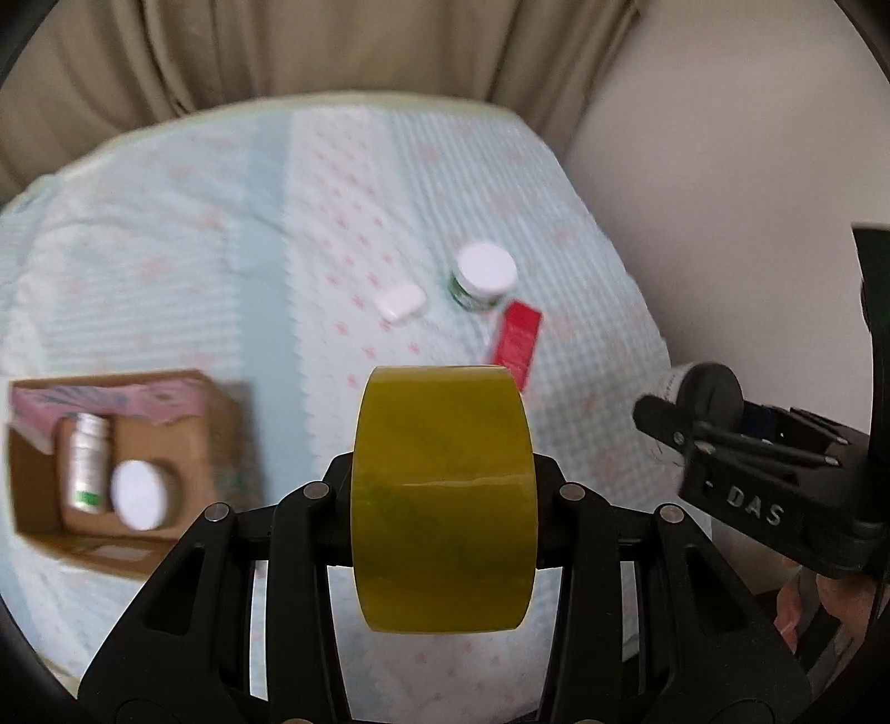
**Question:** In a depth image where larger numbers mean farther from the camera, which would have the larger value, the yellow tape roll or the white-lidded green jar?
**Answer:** the white-lidded green jar

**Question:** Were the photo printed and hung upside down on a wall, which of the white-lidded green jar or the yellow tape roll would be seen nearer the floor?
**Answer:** the white-lidded green jar

